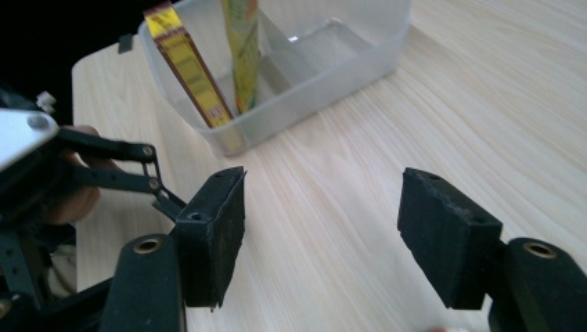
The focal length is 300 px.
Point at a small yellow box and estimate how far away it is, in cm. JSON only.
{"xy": [190, 68], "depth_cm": 22.1}
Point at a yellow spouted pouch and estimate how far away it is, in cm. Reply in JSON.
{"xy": [242, 53], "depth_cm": 23.4}
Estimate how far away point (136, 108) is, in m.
0.370
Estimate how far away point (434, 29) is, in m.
0.347
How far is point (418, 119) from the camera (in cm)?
28.2
